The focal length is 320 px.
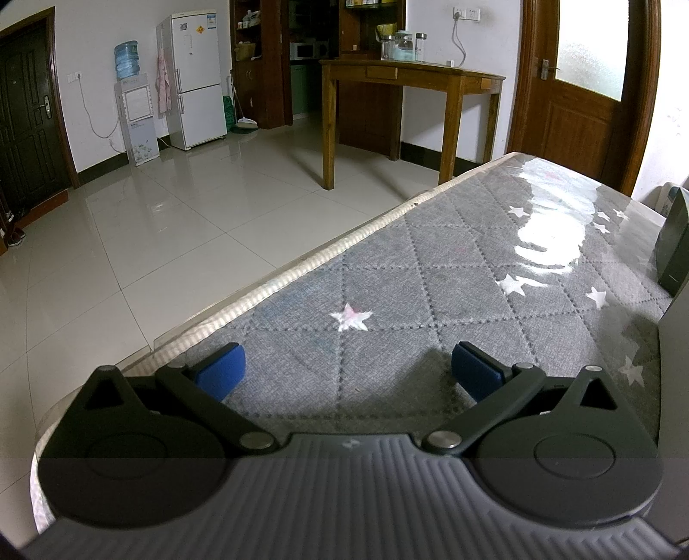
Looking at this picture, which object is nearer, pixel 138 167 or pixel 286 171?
pixel 286 171

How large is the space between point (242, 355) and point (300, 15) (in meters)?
4.281

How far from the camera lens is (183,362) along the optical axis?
146mm

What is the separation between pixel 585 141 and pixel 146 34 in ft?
12.880

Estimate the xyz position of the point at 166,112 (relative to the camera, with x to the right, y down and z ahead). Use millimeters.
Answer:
(-1931, -1644, 2647)

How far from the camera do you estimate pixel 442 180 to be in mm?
1368

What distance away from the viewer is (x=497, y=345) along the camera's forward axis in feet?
0.503

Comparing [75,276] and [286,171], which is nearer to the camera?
[75,276]

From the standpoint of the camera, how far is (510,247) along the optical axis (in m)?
0.226

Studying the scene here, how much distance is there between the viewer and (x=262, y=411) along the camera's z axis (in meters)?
0.126

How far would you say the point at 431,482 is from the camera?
4.4 centimetres

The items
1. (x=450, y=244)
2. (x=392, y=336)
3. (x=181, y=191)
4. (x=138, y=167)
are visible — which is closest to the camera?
(x=392, y=336)

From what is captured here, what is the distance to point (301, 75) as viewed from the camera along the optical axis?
10.892 feet

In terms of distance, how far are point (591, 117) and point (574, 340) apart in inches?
85.46

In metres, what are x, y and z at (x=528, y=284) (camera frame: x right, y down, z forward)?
(0.118, 0.010, 0.191)

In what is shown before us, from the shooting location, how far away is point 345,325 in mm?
167

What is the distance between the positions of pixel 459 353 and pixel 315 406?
0.216ft

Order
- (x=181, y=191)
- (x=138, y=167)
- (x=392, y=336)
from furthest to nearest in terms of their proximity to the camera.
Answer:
(x=138, y=167) > (x=181, y=191) > (x=392, y=336)

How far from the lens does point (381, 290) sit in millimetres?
188

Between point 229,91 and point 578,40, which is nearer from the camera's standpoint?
point 578,40

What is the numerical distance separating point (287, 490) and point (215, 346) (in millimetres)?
128

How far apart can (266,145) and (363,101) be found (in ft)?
3.136

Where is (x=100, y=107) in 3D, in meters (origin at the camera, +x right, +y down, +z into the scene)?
(-2.442, -1.588, 2.098)
